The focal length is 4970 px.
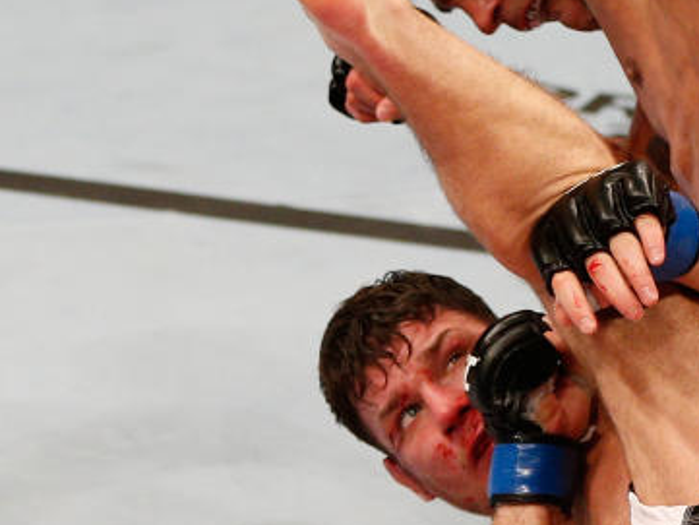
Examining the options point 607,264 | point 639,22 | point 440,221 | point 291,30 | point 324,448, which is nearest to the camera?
point 607,264

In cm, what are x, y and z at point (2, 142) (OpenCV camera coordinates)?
(-63, -22, 901)

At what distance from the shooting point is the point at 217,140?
29.7 ft

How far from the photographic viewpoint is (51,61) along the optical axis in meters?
9.94

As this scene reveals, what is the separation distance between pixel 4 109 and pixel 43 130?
258 mm

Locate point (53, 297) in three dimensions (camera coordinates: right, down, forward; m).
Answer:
(-0.45, 0.05, 7.59)

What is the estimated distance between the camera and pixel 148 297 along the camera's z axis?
7.61m

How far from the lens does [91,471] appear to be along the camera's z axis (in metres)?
6.46

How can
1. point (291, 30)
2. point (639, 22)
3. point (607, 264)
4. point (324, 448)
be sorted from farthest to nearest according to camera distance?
point (291, 30) > point (324, 448) > point (639, 22) > point (607, 264)

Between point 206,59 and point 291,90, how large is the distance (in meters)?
0.43

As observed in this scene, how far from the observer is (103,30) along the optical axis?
10358mm

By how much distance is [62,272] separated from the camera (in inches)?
306

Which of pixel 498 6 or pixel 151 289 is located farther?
pixel 151 289

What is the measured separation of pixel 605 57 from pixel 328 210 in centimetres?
180

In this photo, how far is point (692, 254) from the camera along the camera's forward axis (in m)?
4.29

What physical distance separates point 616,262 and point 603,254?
13 mm

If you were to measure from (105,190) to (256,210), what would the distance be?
32cm

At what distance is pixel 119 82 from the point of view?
971 cm

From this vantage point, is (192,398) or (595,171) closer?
(595,171)

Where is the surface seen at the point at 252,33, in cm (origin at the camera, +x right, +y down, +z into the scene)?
(-20, -48, 1036)

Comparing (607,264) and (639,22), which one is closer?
(607,264)

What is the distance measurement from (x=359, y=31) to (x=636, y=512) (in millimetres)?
645

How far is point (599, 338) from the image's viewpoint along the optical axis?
14.9ft
